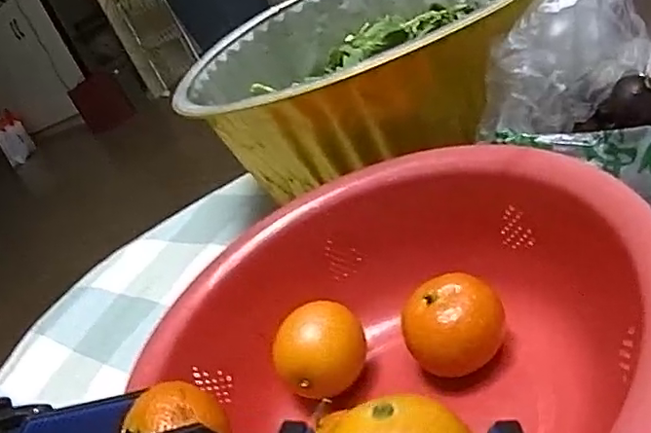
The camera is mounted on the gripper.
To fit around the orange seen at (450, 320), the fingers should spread 3.8 centimetres.
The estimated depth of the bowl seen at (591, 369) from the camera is 19.9 centimetres.
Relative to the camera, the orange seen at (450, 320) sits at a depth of 21.5 centimetres.
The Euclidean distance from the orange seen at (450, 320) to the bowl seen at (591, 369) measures 5.3 centimetres.
